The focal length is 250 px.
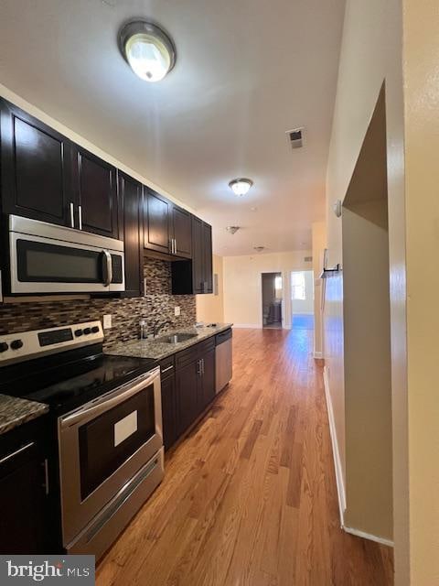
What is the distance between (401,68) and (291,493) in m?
2.20

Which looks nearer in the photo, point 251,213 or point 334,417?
point 334,417

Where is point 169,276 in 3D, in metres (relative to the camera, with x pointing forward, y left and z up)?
(3.25, 0.66, 0.22)

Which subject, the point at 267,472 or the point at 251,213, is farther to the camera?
the point at 251,213

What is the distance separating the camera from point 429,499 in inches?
19.6

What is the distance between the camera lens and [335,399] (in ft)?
6.89

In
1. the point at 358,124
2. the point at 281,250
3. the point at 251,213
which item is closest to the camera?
the point at 358,124

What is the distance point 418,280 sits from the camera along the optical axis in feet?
1.66

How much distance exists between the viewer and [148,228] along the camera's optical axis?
2.37m

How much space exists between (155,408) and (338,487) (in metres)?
1.36

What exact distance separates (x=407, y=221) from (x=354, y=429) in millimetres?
1362

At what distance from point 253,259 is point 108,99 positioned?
729cm

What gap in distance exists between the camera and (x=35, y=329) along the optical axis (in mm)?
1625

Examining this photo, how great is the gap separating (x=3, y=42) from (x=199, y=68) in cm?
104

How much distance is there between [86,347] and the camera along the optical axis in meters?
1.90

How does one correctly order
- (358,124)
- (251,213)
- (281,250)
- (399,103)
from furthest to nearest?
(281,250), (251,213), (358,124), (399,103)

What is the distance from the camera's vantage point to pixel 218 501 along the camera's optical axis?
5.42ft

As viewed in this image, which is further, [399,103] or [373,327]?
[373,327]

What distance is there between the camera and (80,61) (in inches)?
55.8

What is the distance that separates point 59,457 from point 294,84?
251cm

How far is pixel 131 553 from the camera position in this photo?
1.33 meters

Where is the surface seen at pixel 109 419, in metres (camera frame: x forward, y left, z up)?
(1.40, 0.62, -0.72)

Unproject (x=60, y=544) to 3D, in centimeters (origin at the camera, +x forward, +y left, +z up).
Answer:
(114, 73, -116)
